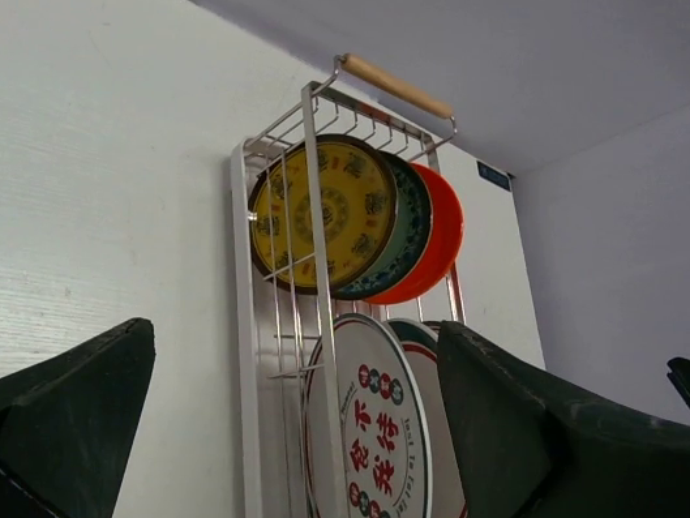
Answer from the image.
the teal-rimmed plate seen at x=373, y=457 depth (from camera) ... 14.8 inches
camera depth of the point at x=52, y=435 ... 3.5 inches
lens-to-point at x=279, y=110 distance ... 24.4 inches
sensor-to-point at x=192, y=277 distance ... 18.5 inches
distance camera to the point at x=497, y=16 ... 25.7 inches
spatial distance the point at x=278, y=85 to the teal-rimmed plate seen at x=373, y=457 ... 17.8 inches
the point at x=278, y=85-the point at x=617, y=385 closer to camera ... The point at x=278, y=85
